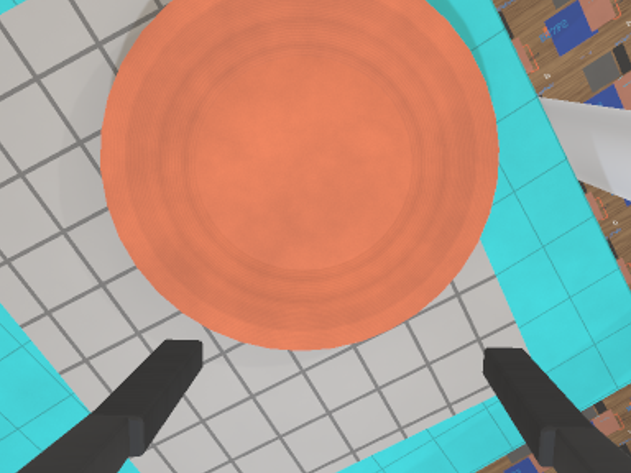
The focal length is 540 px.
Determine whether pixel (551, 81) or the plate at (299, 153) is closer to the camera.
plate at (299, 153)

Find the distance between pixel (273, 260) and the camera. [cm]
36

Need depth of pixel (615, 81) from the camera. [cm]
113

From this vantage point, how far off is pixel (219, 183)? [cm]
34

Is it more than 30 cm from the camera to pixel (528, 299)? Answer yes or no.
yes

